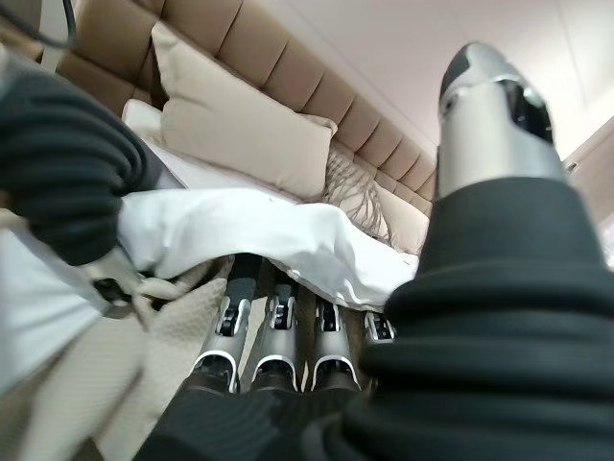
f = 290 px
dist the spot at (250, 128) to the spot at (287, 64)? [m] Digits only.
0.350
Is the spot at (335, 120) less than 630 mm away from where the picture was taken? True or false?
False
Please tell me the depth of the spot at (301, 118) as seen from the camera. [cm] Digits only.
116.3
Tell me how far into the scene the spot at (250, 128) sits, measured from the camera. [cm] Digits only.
93.2
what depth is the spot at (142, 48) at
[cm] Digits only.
88.3
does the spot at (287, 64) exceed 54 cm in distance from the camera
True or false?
True
